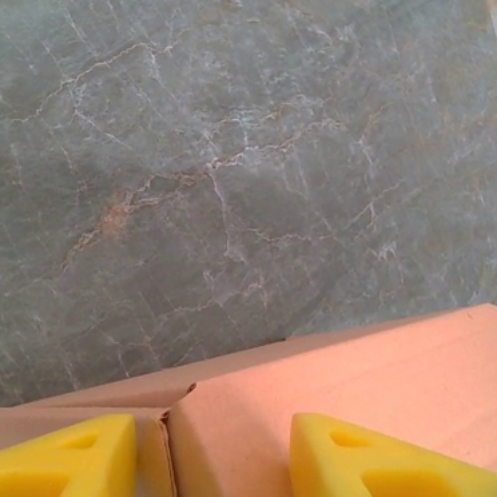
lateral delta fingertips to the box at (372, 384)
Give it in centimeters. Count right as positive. 3.7
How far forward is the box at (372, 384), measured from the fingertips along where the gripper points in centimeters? 2.5
